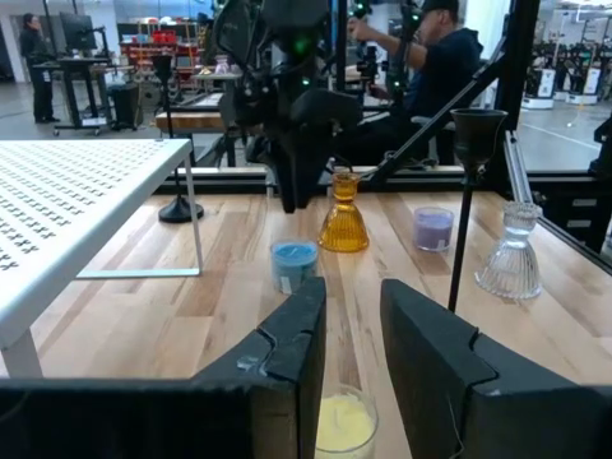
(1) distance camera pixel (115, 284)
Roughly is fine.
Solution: 45 cm
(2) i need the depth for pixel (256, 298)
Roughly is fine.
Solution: 42 cm
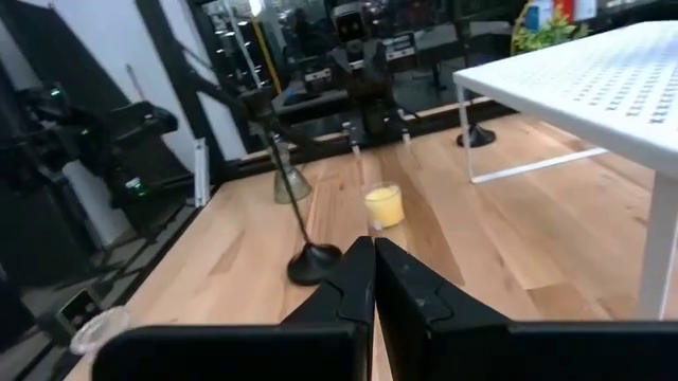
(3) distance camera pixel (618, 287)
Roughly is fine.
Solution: 27 cm
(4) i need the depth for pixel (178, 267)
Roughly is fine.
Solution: 49 cm
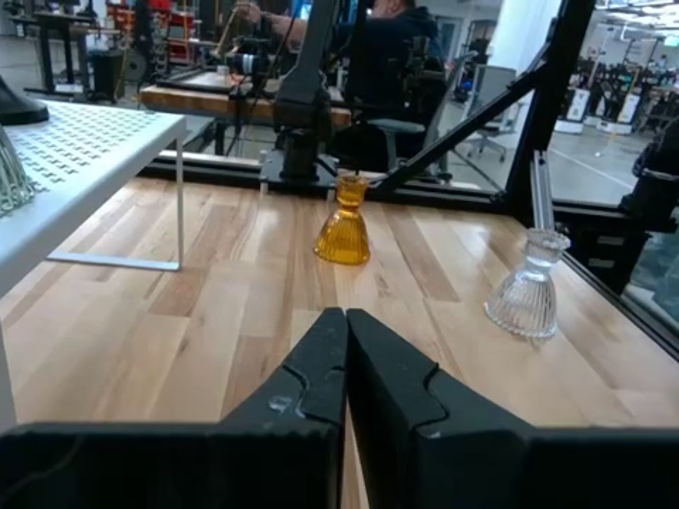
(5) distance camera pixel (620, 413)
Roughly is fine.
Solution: 35 cm
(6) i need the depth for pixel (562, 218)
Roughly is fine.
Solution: 83 cm
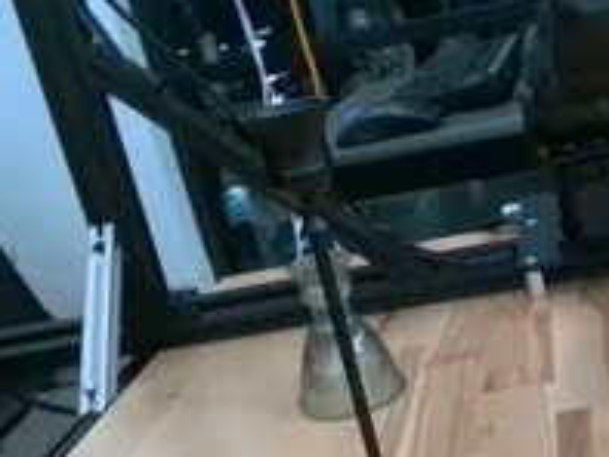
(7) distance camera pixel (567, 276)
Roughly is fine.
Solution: 73 cm
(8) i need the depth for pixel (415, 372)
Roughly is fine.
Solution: 64 cm
